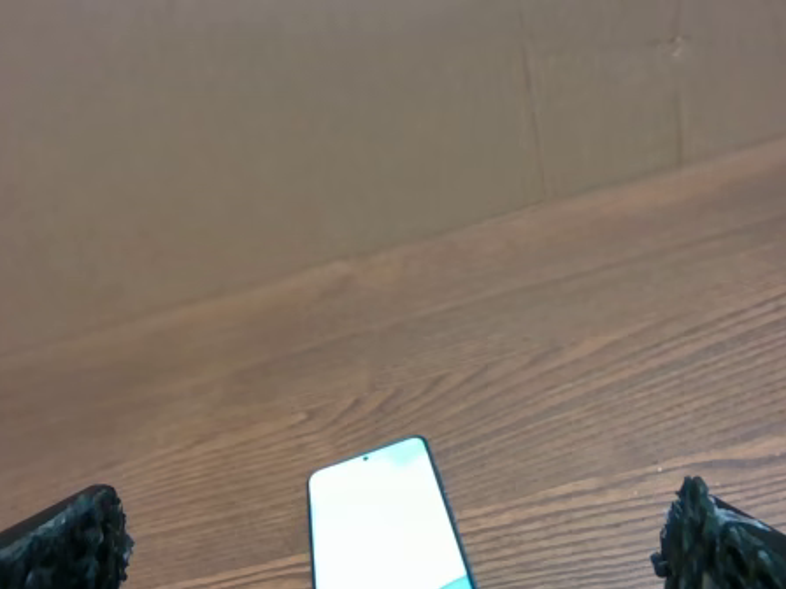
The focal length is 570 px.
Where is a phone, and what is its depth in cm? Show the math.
Position in the image: (393, 579)
Opposite edges: (314, 578), (456, 531)
Apparent size = √((456 - 314)² + (578 - 531)²) = 150 px
True size ≈ 7.4 cm
Distance from the camera = focal length × true size / apparent size = 570 × 7.4 / 150 = 28.1 cm
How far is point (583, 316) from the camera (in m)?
0.42
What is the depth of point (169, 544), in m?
0.34
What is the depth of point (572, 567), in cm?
25.8
